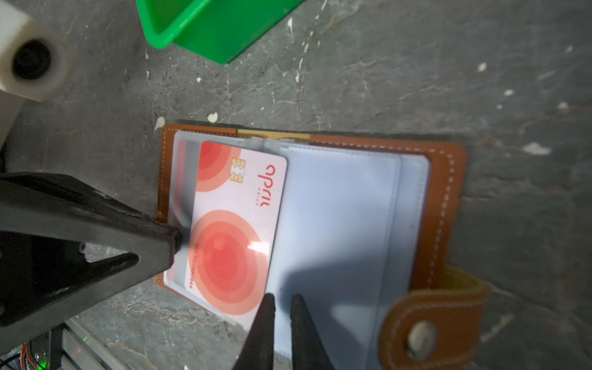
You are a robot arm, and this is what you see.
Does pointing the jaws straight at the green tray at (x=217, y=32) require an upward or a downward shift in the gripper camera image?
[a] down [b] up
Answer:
[b] up
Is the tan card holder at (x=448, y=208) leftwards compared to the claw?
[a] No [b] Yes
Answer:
[a] No
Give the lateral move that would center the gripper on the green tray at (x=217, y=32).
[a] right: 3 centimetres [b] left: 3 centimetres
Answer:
[b] left: 3 centimetres
